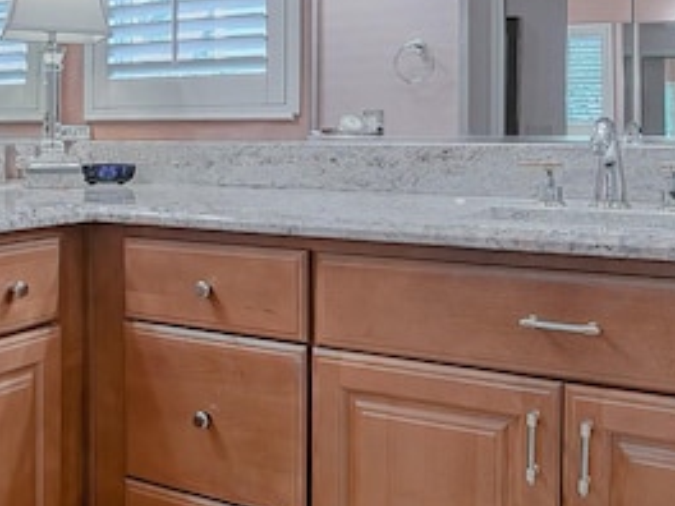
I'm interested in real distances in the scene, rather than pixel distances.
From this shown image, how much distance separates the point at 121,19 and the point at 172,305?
3.89 feet

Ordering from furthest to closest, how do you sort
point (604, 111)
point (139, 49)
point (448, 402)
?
point (139, 49) > point (604, 111) > point (448, 402)

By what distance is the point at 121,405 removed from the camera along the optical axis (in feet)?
5.49

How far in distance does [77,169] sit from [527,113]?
1.13 meters

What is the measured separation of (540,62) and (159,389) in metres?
1.07

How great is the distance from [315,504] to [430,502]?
203mm

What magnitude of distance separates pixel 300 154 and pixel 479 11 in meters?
0.54

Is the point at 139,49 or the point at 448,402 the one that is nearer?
the point at 448,402

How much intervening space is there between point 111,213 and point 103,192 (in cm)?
35

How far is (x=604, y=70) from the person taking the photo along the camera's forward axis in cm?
189

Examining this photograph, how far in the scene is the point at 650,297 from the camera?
126 centimetres

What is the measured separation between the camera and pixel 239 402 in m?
1.55

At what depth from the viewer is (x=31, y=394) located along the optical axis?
1557 mm

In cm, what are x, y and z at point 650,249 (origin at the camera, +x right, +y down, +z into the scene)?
(41, -1, 123)

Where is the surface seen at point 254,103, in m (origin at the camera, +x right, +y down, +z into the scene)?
(-0.22, -0.40, 2.28)

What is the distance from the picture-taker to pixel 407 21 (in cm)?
209

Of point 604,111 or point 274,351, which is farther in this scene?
point 604,111

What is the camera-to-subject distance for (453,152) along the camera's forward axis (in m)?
2.01

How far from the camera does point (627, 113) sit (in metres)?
1.88

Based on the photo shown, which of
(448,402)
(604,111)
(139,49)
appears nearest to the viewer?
(448,402)

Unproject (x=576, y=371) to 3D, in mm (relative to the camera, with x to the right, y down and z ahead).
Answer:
(328, 162, 1312)

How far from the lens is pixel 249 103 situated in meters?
2.29
